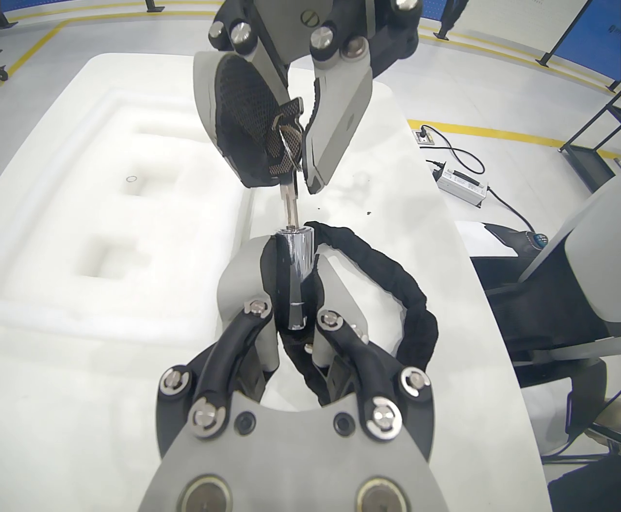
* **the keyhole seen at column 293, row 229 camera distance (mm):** 104
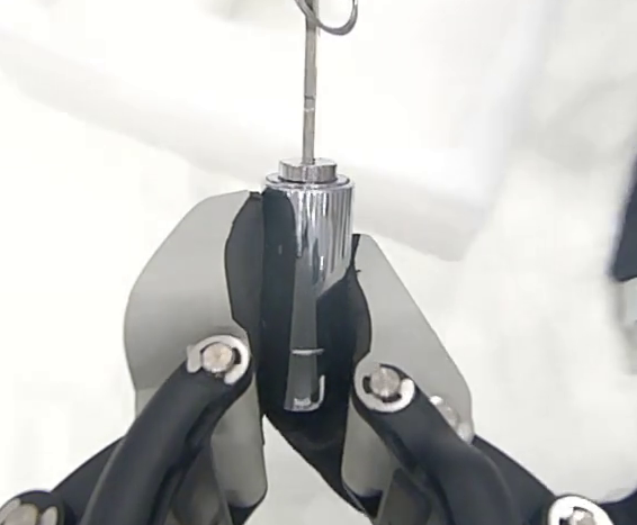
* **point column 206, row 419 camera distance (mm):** 77
